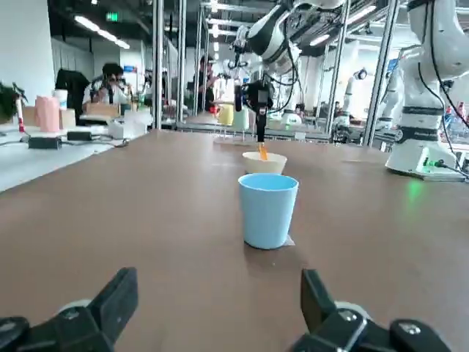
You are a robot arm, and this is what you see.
Prompt: What distance is the cup from the robot's fingertips, in cm? Answer in JSON.
Response: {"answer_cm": 19.1}

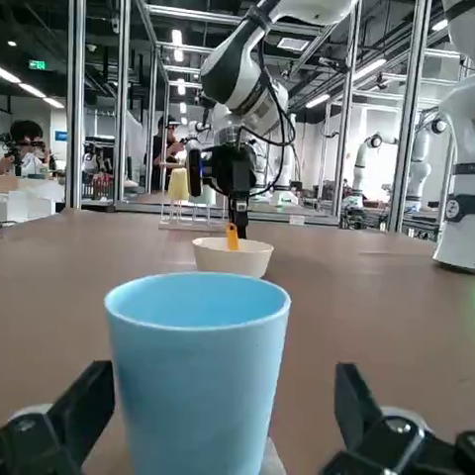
Prompt: What distance is the blue cup at <198, 365> from the robot's fingertips, in cm? Answer in JSON.
Response: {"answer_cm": 3.3}

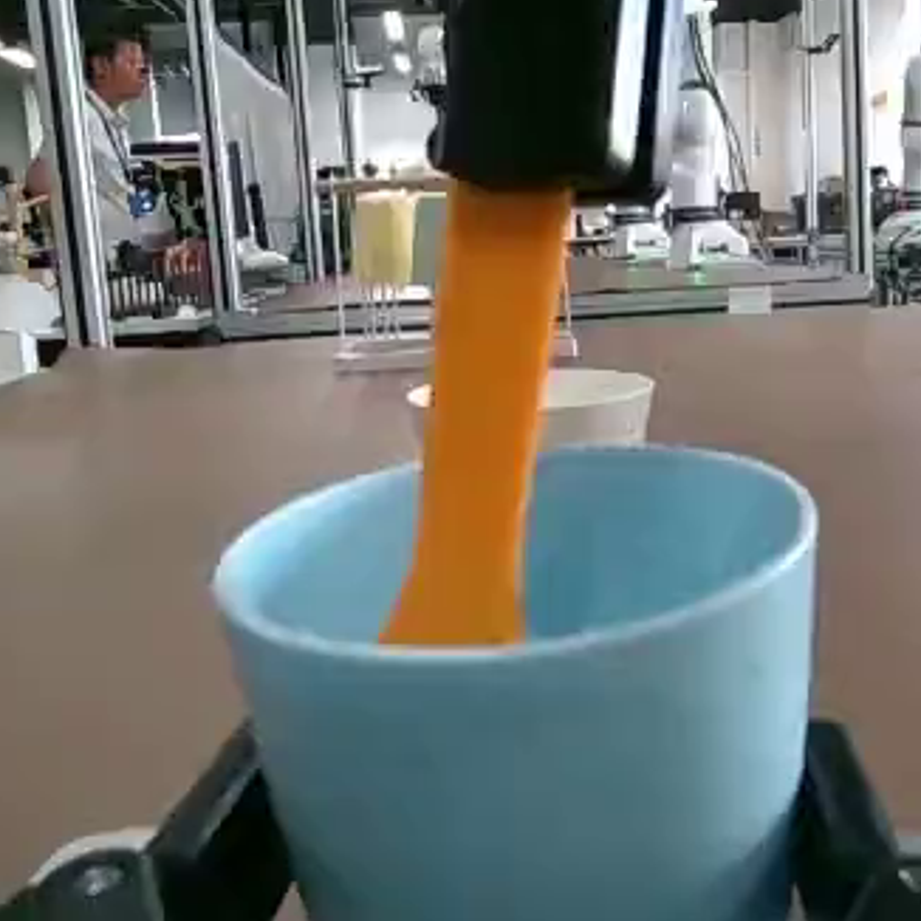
Prompt: What distance is the blue cup at <521, 792> from the robot's fingertips, in cm? Answer in JSON.
Response: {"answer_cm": 5.3}

